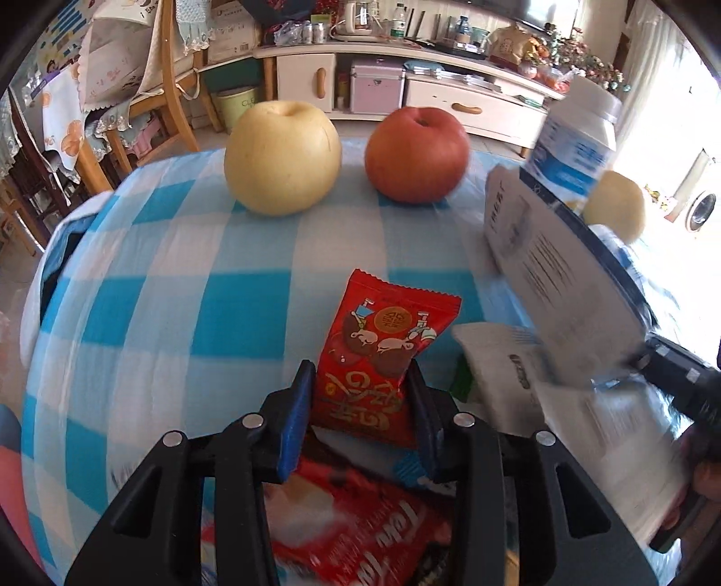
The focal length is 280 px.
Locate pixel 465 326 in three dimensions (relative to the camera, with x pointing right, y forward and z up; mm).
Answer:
(54, 139, -14)

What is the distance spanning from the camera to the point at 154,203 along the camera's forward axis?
0.197 meters

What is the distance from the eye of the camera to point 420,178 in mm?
167

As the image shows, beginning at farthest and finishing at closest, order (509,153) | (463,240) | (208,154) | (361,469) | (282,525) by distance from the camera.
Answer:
(509,153), (208,154), (463,240), (361,469), (282,525)

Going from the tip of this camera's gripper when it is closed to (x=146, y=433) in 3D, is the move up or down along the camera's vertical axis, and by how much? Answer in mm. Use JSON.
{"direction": "down", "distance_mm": 39}

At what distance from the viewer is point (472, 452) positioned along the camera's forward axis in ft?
0.199

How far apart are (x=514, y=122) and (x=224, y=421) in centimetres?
150.8

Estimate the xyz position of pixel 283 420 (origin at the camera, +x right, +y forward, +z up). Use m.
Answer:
(-0.023, 0.074, -0.036)

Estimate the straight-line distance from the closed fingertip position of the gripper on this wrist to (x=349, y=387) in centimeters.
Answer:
2.8

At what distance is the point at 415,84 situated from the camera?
0.896 metres

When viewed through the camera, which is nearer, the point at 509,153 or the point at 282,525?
the point at 282,525

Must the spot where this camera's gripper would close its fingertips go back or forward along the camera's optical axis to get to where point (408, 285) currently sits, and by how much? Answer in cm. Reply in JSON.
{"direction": "forward", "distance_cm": 3.1}

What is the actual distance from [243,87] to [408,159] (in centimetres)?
132.8

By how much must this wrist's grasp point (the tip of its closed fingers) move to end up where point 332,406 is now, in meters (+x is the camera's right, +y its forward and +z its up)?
(-0.012, -0.026, -0.008)

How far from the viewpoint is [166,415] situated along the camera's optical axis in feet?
0.364

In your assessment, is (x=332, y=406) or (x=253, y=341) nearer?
(x=332, y=406)

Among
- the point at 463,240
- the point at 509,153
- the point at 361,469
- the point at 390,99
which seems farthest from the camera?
the point at 509,153

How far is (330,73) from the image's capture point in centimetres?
87.2

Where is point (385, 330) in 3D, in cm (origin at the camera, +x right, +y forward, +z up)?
(0.9, 11.1, -1.3)

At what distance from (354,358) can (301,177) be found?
0.370 feet

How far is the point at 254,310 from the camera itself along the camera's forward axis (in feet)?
0.484

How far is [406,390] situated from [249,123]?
0.540ft

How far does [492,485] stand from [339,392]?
68 mm

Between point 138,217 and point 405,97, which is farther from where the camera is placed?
point 405,97

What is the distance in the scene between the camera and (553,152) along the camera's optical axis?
0.456 ft

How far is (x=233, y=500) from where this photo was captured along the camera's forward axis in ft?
0.142

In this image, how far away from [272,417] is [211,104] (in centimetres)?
158.3
